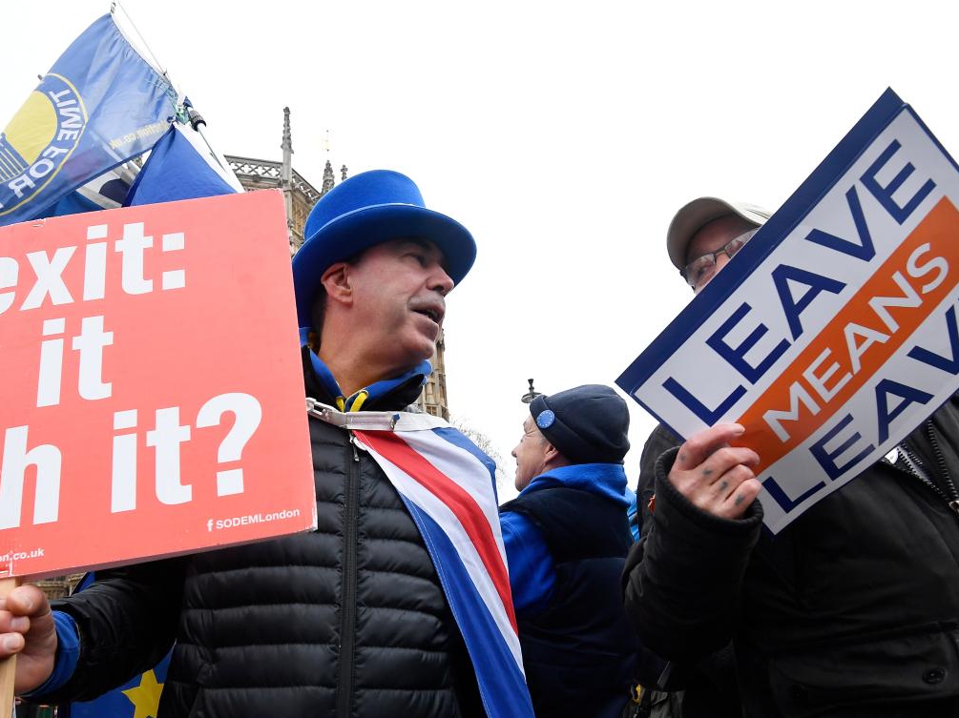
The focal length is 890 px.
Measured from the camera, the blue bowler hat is 146 cm away.
